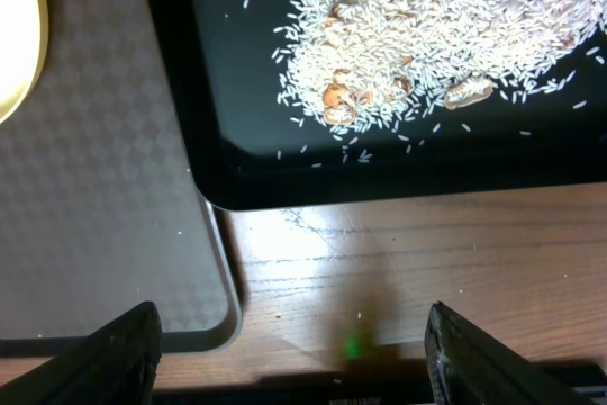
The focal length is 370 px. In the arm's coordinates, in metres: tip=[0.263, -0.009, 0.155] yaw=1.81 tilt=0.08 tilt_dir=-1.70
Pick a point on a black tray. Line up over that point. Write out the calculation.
Black tray: at (586, 146)
Where the gripper would land: (309, 157)
Gap right in the picture ≈ 0.172 m
Gap up in the picture ≈ 0.013 m
Picture right, in the arm's axes = (cos(yaw), sin(yaw)) = (cos(1.81), sin(1.81)) = (-0.237, 0.972)
Picture up, in the arm's axes = (-sin(yaw), cos(yaw)) = (-0.972, -0.237)
Move = gap right × picture right + gap up × picture up = 0.172 × (-0.237, 0.972) + 0.013 × (-0.972, -0.237) = (-0.053, 0.164) m
New position = tip + move = (0.263, -0.009) + (-0.053, 0.164) = (0.210, 0.155) m
Distance to move = √((-0.053)² + 0.164²) = 0.172 m
Lined up to begin with (within 0.02 m)? 0.172 ≥ 0.02, so no
